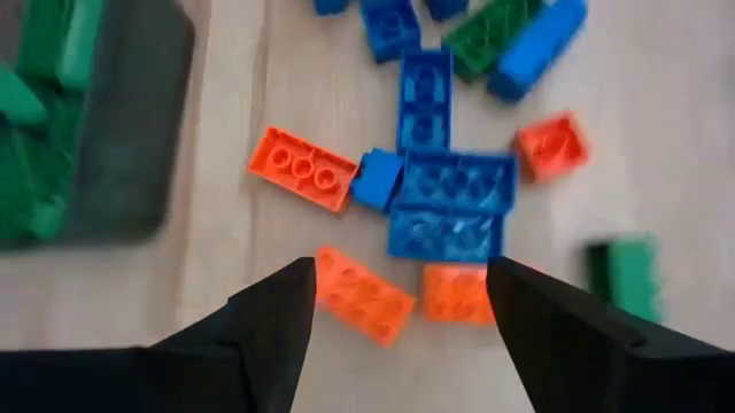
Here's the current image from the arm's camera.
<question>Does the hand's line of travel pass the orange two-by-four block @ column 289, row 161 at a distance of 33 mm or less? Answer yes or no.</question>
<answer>No.</answer>
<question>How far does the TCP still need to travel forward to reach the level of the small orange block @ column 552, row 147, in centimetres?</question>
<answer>11.3</answer>
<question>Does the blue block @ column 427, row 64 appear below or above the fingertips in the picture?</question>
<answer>Above.</answer>
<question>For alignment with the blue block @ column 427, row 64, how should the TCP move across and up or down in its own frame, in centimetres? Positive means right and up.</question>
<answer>2.4, 5.9</answer>
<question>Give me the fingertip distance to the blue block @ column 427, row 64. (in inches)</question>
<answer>6.4</answer>
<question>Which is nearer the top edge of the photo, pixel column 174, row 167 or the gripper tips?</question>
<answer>Pixel column 174, row 167.</answer>
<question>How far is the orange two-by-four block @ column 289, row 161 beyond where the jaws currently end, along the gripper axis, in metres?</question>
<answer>0.125</answer>
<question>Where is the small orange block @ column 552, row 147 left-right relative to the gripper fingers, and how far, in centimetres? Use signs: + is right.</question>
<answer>9.3</answer>
